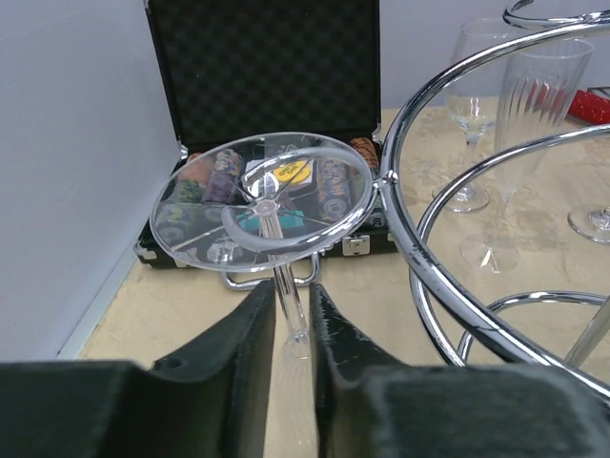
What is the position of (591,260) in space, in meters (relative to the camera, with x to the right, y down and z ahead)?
(0.287, 0.029, 0.375)

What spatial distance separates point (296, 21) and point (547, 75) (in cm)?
33.2

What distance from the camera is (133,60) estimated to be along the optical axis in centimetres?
51.6

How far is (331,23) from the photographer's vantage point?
1.592ft

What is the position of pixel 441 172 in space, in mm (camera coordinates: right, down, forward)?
(185, -84, 523)

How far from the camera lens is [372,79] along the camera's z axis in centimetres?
51.7

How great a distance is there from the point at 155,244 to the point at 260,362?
34.1 cm

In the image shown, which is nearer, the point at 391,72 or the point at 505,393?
the point at 505,393

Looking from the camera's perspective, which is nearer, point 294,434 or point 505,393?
point 505,393

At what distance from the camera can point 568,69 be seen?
10.41 inches

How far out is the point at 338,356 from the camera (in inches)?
3.08

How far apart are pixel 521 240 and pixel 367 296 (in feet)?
0.620

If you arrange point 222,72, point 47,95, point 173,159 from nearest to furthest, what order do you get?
point 47,95, point 222,72, point 173,159

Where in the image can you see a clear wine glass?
(262, 197)

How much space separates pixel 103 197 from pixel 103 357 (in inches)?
7.82

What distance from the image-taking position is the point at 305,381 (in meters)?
0.304

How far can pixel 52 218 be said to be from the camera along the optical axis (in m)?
0.368

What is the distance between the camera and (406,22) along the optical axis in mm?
632
